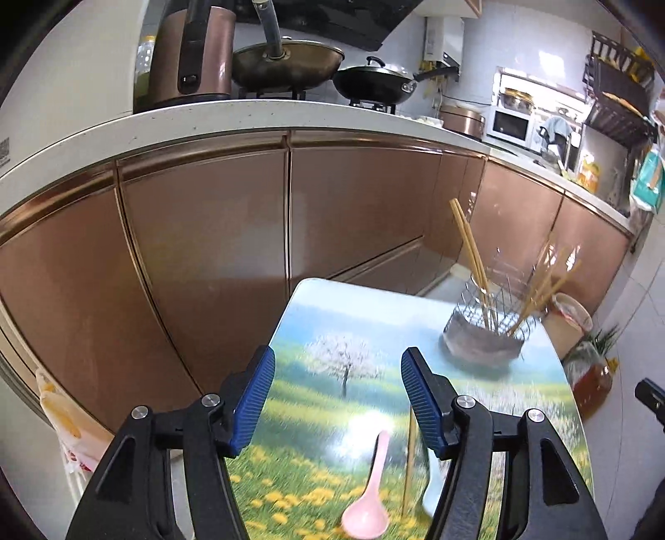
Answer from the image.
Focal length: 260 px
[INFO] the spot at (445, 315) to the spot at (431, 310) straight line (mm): 30
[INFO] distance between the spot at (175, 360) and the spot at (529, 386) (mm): 647
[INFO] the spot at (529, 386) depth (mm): 338
